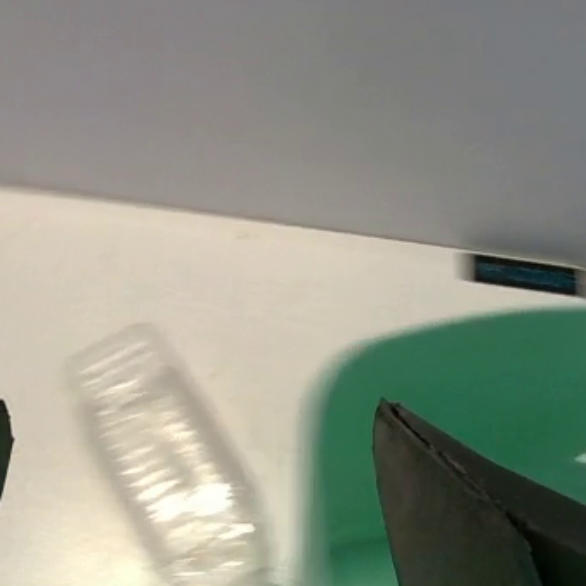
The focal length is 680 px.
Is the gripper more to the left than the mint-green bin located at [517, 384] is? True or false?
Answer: True.
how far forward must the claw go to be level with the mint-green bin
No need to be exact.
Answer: 12 cm.
